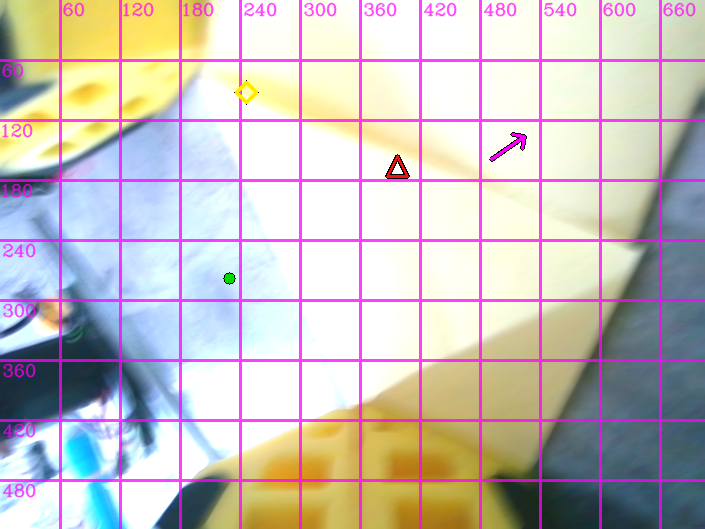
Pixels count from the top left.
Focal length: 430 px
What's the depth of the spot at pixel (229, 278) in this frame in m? Approximately 0.131 m.
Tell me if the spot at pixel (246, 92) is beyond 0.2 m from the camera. No.
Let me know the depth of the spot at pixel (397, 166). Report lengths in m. Approximately 0.068 m.
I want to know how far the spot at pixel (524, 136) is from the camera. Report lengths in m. Approximately 0.053 m.
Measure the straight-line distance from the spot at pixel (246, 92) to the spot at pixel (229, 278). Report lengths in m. Approximately 0.058 m.
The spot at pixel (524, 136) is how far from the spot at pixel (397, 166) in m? Approximately 0.020 m.
